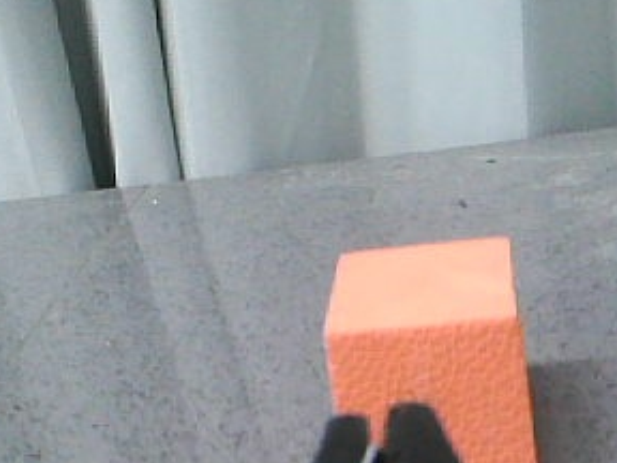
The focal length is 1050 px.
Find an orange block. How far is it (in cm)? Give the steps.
Pixel: (423, 326)
Edges: (332, 383), (526, 361)
Size in the image = √((526 - 332)² + (383 - 361)²) = 195 px
Physical size ≈ 5.8 cm
Depth = focal length · physical size / size in the image = 1050 · 5.8 / 195 = 31.2 cm
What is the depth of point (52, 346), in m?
0.477
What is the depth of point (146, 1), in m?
0.662
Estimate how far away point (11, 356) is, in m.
0.474
